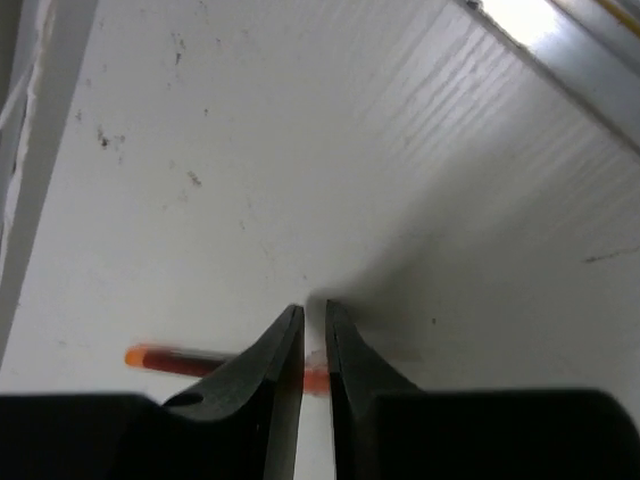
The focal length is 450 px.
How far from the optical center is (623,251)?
10.9 cm

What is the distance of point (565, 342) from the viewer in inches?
4.85

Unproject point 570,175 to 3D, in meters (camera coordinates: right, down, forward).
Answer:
(0.062, -0.016, 0.110)

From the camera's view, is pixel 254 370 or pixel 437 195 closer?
pixel 254 370

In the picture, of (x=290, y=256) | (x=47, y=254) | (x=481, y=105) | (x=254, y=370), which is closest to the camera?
(x=254, y=370)

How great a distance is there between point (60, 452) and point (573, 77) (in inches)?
4.78

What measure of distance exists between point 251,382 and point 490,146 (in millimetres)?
83

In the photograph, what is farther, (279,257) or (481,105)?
(279,257)

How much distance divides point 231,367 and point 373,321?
6.9cm

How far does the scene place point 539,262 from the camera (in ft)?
0.392

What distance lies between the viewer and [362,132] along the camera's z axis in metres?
0.130

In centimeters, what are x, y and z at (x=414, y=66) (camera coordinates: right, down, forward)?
(2.5, -4.5, 11.8)

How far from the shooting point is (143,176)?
17.6 cm

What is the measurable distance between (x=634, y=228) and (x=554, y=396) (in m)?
0.096

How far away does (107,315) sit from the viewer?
219 mm

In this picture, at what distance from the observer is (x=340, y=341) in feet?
0.344

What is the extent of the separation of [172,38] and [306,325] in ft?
0.352

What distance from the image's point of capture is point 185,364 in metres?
0.199

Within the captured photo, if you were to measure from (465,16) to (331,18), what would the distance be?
0.036 metres

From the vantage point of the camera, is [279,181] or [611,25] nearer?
[611,25]

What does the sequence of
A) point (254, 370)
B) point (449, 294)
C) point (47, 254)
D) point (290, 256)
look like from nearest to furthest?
point (254, 370), point (449, 294), point (290, 256), point (47, 254)

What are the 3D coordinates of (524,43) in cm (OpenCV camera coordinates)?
(5.0, -4.8, 10.8)

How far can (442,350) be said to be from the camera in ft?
0.464
